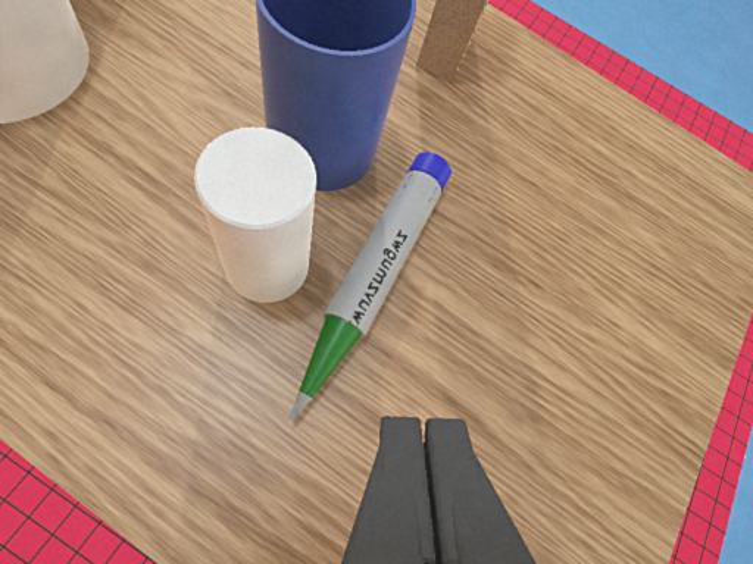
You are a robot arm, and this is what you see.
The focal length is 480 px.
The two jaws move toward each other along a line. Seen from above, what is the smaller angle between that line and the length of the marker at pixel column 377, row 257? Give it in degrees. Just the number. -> 65
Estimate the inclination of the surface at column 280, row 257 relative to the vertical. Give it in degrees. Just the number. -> 0
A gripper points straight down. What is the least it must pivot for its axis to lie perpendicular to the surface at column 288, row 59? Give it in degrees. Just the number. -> 90
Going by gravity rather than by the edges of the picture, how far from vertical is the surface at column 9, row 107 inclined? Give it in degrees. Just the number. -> 2
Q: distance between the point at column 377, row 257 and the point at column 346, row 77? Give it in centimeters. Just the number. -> 6
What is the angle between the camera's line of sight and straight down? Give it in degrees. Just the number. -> 23
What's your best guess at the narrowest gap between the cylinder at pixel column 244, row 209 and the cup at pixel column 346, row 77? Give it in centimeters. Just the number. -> 2
